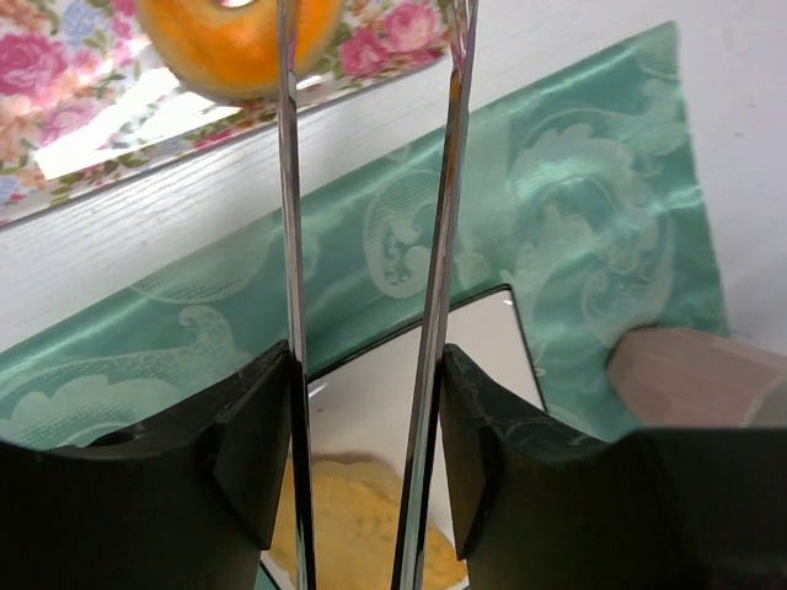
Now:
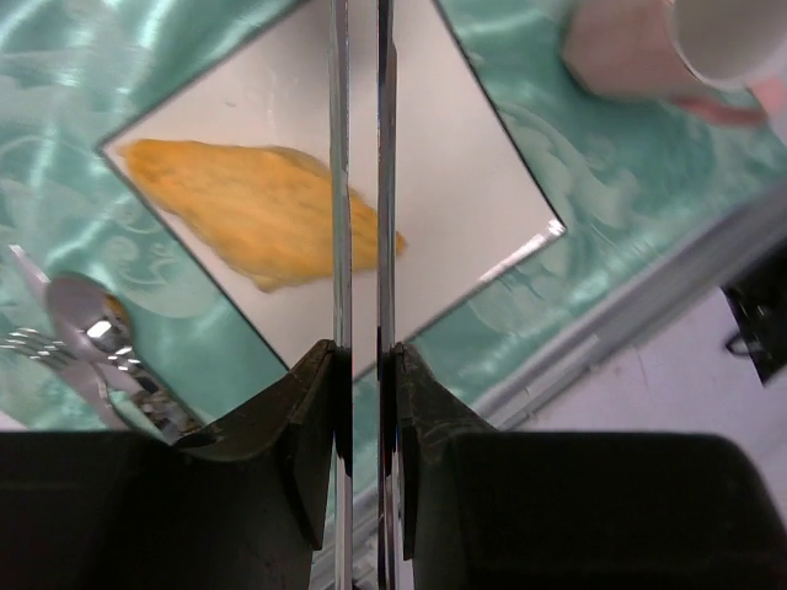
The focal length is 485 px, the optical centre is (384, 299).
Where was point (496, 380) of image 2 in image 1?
out of view
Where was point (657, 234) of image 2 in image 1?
hidden
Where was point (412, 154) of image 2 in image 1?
hidden
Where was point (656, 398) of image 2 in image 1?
out of view
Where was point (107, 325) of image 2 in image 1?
out of view
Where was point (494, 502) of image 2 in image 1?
on the gripper
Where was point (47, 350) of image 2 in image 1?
out of view
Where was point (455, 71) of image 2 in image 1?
[524, 389]
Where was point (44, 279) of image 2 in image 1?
hidden
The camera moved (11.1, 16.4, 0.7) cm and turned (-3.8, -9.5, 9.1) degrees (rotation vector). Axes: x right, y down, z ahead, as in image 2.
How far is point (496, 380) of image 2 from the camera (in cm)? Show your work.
In image 1: out of view, so can't triangulate
Estimated depth ≈ 37.8 cm
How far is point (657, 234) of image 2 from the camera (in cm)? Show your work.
In image 1: hidden, so can't triangulate
Estimated depth ≈ 37.5 cm
